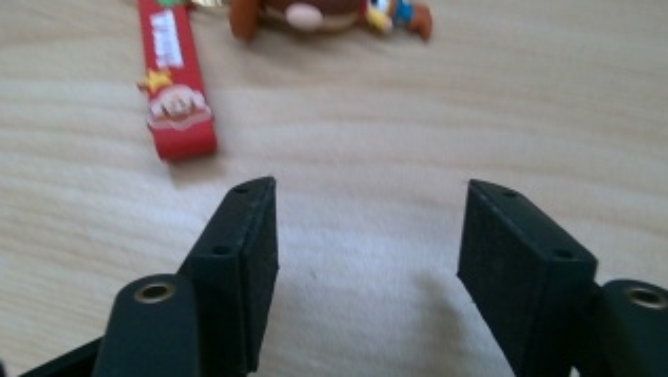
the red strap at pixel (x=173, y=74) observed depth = 6 inches
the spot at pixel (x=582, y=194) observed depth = 5 inches
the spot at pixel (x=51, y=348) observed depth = 4 inches
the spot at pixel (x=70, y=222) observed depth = 5 inches
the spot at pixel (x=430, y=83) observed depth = 6 inches
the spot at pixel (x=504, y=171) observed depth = 5 inches
